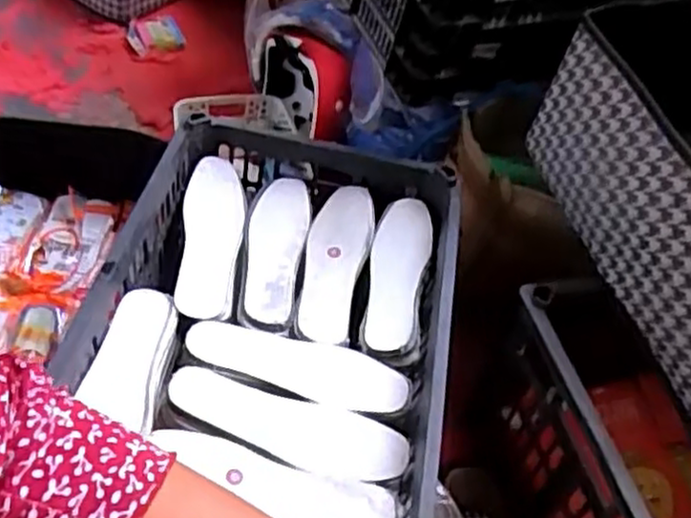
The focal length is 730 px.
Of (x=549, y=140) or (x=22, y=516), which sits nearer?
(x=22, y=516)

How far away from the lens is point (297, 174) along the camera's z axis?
2.969ft

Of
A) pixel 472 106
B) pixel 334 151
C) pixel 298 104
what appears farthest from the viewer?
pixel 298 104

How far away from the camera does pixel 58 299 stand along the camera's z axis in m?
0.94

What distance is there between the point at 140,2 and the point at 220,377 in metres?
1.12

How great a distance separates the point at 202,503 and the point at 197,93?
101.6 centimetres

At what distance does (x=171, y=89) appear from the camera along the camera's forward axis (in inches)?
51.35

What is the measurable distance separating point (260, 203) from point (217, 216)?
0.06 metres

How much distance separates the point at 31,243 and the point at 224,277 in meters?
0.36

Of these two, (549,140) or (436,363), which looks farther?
(549,140)

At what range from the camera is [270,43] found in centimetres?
122.9

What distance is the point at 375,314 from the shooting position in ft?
2.56

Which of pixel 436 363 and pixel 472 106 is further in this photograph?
pixel 472 106

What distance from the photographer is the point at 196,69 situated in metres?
1.42

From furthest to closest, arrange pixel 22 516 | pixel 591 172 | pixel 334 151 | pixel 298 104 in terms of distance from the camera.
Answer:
pixel 298 104, pixel 334 151, pixel 591 172, pixel 22 516

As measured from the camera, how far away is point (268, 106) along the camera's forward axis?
49.02 inches

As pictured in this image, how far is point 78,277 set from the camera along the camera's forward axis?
979mm

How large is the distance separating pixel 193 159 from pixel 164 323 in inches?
9.56

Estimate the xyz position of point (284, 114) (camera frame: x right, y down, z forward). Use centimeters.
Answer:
(-10.5, -24.8, 125.1)

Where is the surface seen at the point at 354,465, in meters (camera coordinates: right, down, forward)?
(0.007, 0.184, 0.658)

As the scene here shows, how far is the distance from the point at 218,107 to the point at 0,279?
1.568ft

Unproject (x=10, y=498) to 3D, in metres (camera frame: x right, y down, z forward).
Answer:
(-0.138, 0.099, 0.290)

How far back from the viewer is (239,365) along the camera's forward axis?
2.367 feet
